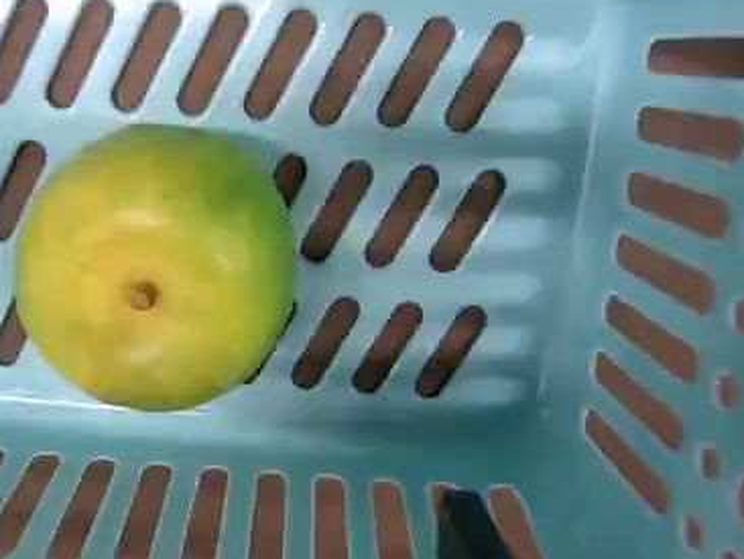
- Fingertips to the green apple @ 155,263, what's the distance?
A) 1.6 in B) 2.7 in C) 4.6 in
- B
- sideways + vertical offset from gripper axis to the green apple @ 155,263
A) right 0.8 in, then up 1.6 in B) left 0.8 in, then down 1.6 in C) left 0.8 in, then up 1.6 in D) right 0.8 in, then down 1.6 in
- C
